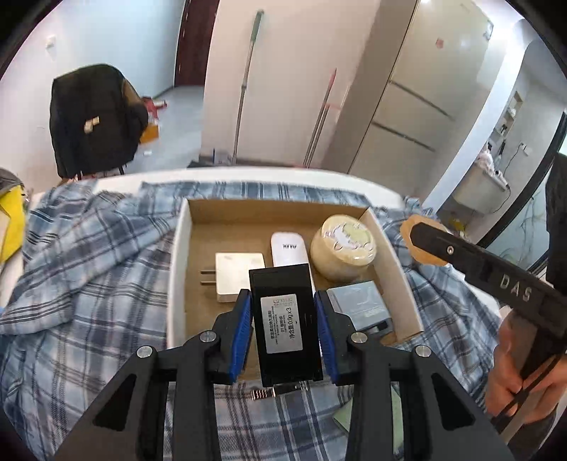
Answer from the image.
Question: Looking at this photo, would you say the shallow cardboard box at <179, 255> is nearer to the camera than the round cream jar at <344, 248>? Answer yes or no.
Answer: Yes.

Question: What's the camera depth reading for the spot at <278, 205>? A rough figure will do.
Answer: I'd say 26 cm.

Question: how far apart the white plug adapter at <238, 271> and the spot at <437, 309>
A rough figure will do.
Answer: Best guess: 27 cm.

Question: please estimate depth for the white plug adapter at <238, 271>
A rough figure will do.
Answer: Roughly 20 cm.

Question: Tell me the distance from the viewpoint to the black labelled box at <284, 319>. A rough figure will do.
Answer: The black labelled box at <284, 319> sits about 11 cm away.

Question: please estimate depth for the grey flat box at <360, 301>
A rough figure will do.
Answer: The camera is 20 cm from the grey flat box at <360, 301>.

